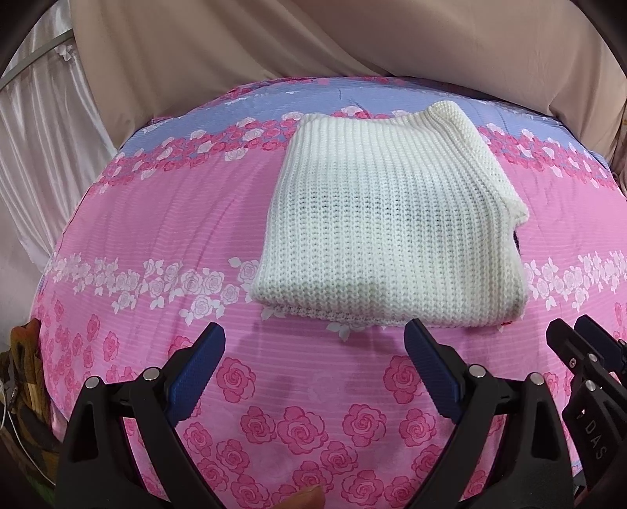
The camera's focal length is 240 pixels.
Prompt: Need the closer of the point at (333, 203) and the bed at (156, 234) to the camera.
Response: The point at (333, 203).

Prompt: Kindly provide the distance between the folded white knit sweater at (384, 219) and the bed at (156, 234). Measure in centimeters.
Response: 27.7 centimetres.

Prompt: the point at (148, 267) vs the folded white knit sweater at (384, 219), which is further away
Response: The point at (148, 267).

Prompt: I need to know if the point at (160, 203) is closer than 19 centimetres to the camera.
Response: Nope.

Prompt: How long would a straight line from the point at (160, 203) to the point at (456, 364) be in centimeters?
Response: 37.9 centimetres.

